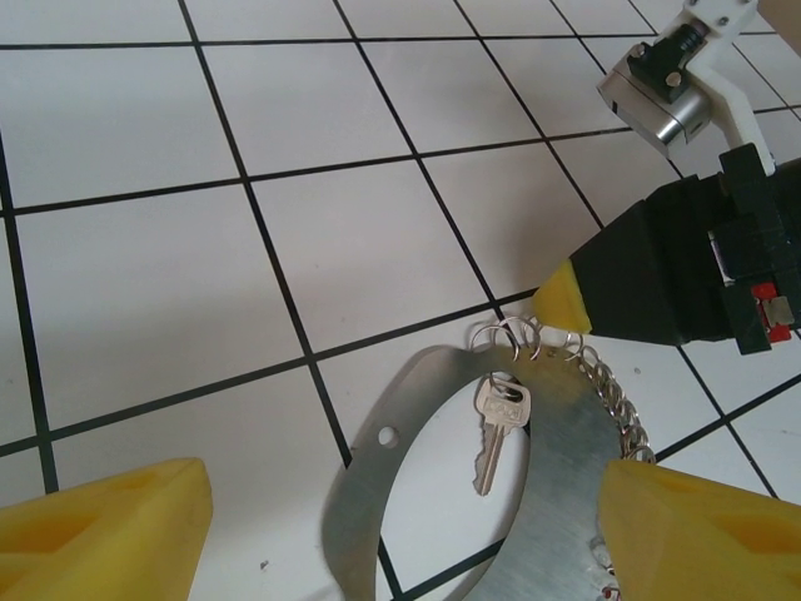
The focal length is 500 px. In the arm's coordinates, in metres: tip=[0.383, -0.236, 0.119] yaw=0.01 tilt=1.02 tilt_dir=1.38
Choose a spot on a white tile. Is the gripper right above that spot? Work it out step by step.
White tile: at (157, 301)
Spot straight below the gripper: (316, 535)
Offset right in the picture: about -0.075 m
Offset up in the picture: about 0.088 m
Picture right, in the arm's axes = (cos(yaw), sin(yaw)) = (cos(0.01), sin(0.01)) = (1.000, 0.010)
Picture up, in the arm's axes = (-sin(yaw), cos(yaw)) = (-0.010, 1.000)
Move = offset right * picture right + offset up * picture up = -0.075 * (1.000, 0.010) + 0.088 * (-0.010, 1.000) = (-0.076, 0.087) m
Target = tip + move = (0.383, -0.236) + (-0.076, 0.087) = (0.307, -0.149) m
Distance to move = sqrt((-0.076)^2 + 0.087^2) = 0.116 m
Lined up (within 0.02 m)? 0.116 >= 0.02, so no
